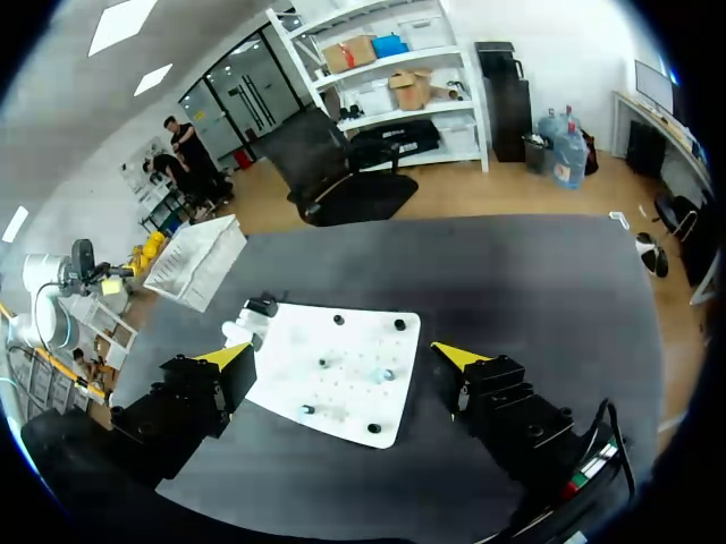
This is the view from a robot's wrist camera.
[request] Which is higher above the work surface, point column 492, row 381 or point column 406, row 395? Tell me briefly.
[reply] Of point column 492, row 381 and point column 406, row 395, point column 492, row 381 is higher.
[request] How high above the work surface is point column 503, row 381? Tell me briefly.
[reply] Point column 503, row 381 is 174mm above the work surface.
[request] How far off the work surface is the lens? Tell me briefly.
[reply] The lens's height over the work surface is 263mm.
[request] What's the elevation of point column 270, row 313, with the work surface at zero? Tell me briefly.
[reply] Point column 270, row 313 is 19mm above the work surface.
